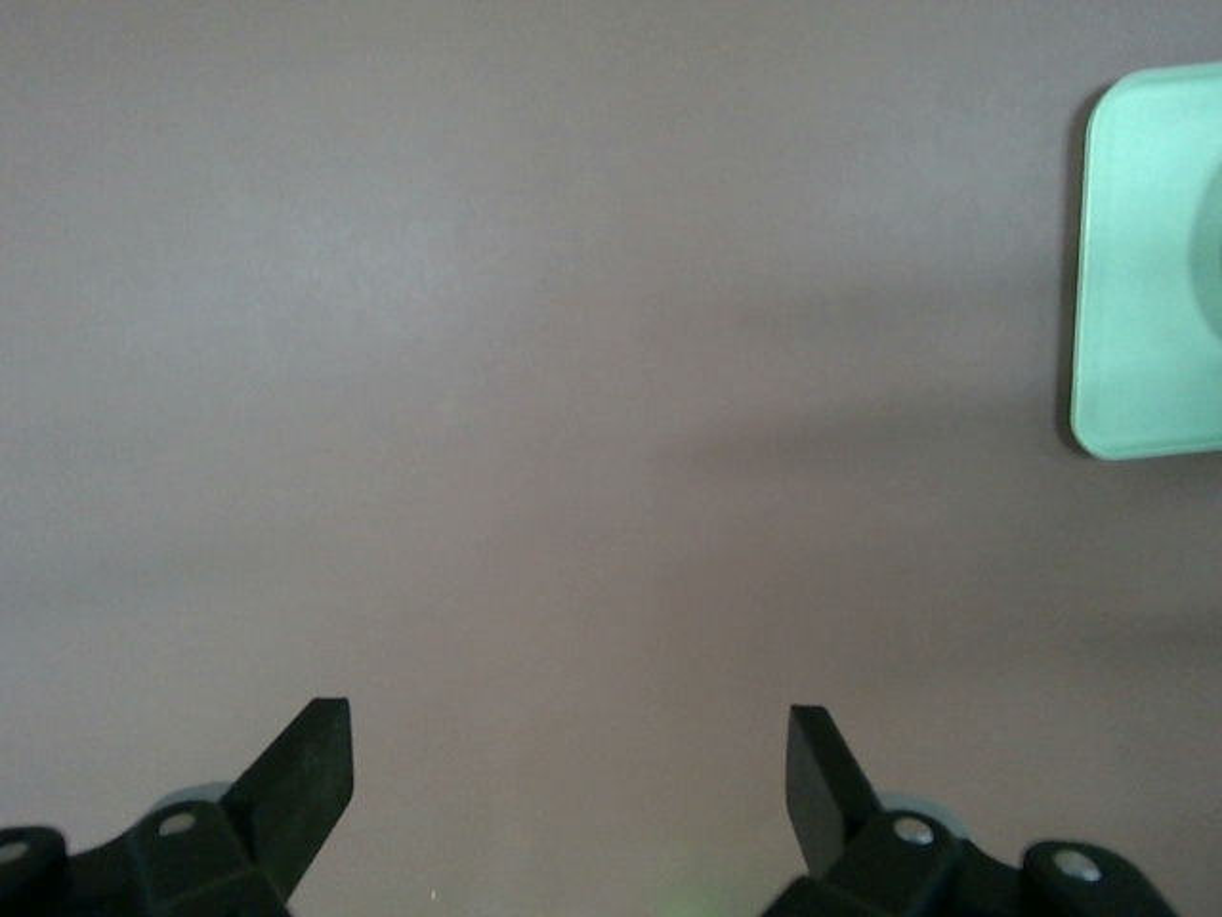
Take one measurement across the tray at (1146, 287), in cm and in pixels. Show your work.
True span ≈ 27.0 cm
Edges: (1140, 71), (1140, 457)
Span in pixels = 457 − 71 = 386 px
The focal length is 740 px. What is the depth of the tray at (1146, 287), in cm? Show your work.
Depth = focal length × true span / span in pixels = 740 × 27.0 / 386 = 51.8 cm
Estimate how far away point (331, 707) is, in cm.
14.4
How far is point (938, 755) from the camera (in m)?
0.61
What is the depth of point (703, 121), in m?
0.50
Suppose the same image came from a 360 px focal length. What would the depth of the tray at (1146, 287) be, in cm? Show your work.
Depth = focal length × true span / span in pixels = 360 × 27.0 / 386 = 25.2 cm
